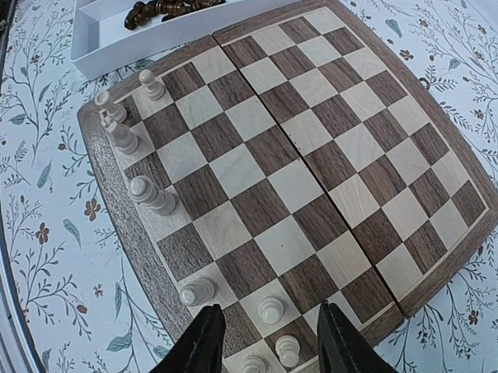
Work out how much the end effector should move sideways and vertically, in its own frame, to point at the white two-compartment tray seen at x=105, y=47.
You'd move 5.9 inches to the left and 4.0 inches up.
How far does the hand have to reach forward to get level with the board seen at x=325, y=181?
Roughly 4.4 inches ahead of the tips.
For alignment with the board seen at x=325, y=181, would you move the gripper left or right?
Right for the board seen at x=325, y=181.
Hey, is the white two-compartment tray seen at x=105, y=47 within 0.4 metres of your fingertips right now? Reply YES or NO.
YES.
